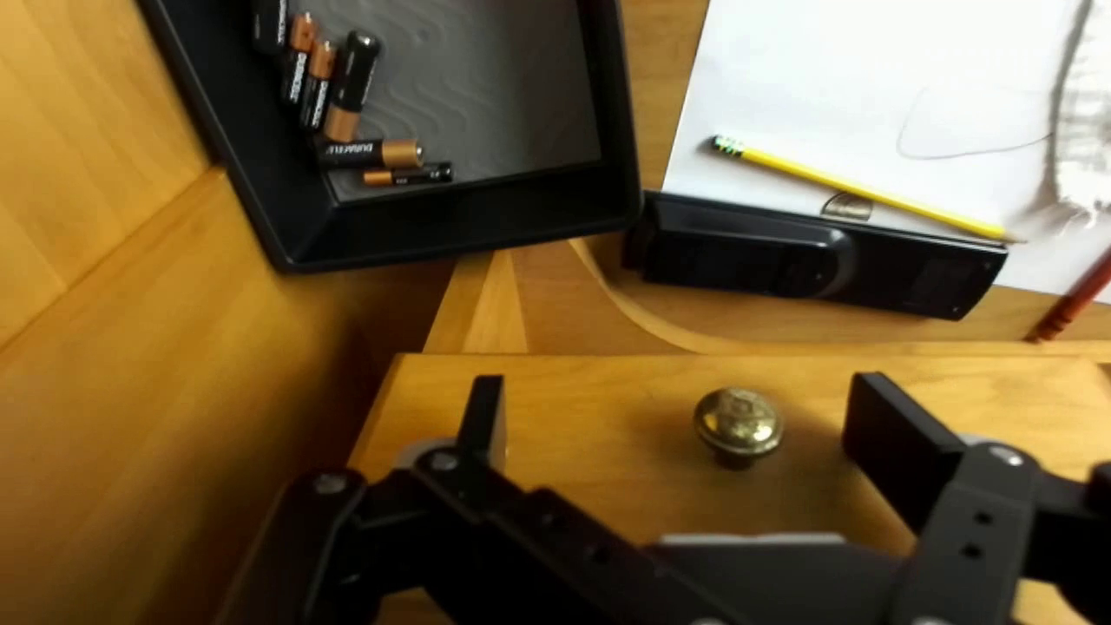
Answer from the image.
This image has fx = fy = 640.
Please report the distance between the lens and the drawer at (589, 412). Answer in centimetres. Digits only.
18.0
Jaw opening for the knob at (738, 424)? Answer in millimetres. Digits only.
22
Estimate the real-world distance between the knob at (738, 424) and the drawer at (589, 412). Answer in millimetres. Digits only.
42
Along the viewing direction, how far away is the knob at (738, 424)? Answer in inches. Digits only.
6.2
